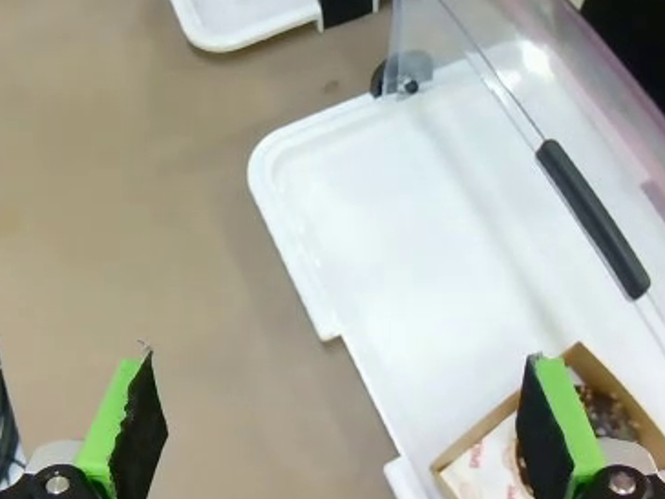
**Question:** Which is farther from the spot the photo was taken from, pixel (642, 167) or pixel (254, 66)?
**Answer:** pixel (254, 66)

**Question:** Guess how far pixel (232, 165) is from the lens.
**Answer:** roughly 56.1 centimeters

**Question:** What's the spatial distance between pixel (600, 52) and pixel (232, 165)?
**Answer:** roughly 31.5 centimeters

**Question:** how far away is pixel (483, 194) from the camera in this shot
**Answer:** roughly 53.6 centimeters

